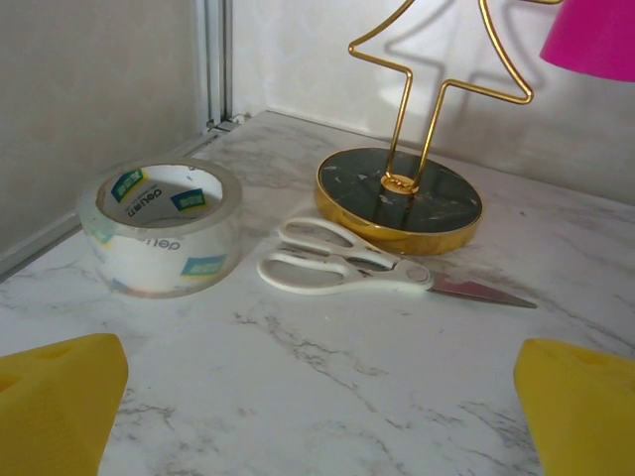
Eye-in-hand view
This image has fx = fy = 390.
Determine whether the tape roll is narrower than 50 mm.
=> No.
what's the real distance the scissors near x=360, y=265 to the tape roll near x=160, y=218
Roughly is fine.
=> Straight line: 159 mm.
